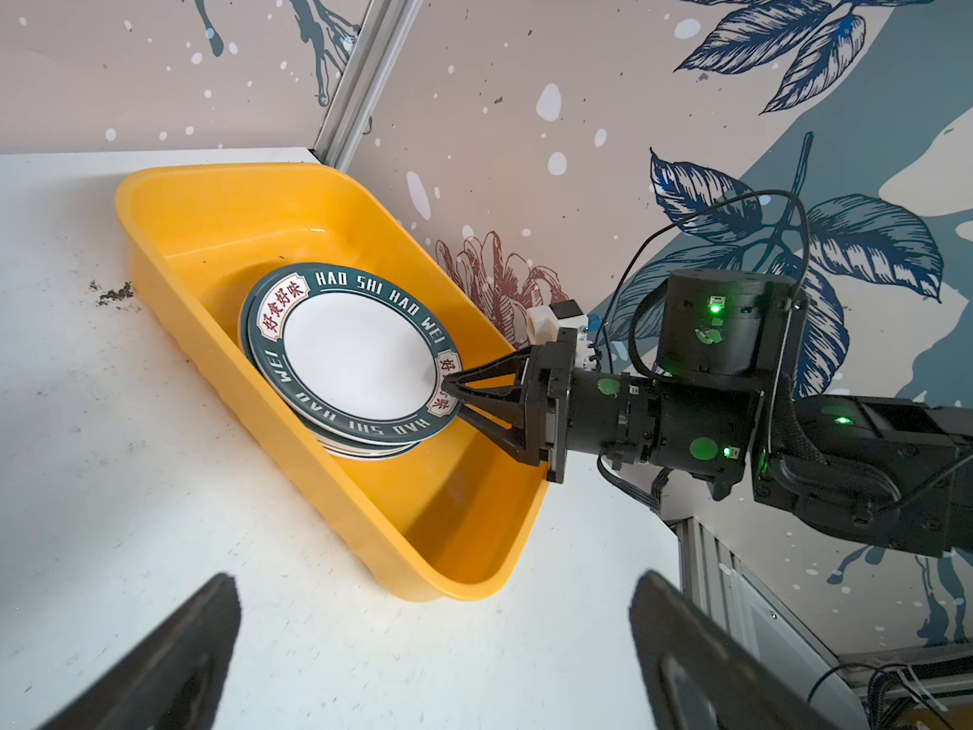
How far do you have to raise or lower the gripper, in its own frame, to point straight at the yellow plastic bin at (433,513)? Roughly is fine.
17 cm down

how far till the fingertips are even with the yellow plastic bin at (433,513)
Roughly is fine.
19 cm

